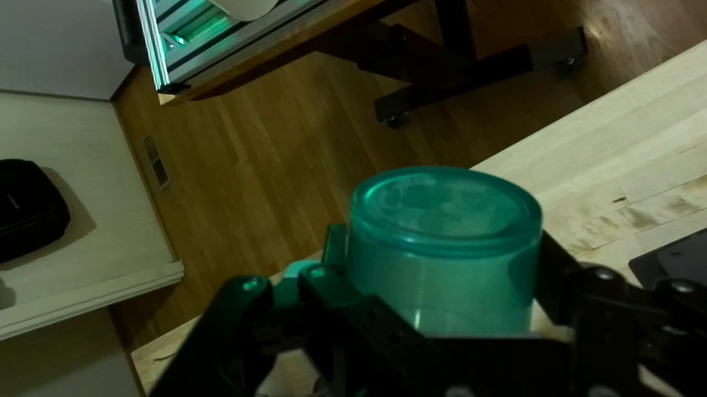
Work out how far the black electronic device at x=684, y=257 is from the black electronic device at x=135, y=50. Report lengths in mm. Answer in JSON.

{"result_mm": 770}

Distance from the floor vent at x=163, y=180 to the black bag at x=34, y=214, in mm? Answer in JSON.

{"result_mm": 635}

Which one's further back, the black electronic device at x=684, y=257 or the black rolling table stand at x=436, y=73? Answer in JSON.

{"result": "black rolling table stand"}

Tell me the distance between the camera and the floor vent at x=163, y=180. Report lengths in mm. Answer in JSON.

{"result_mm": 2365}

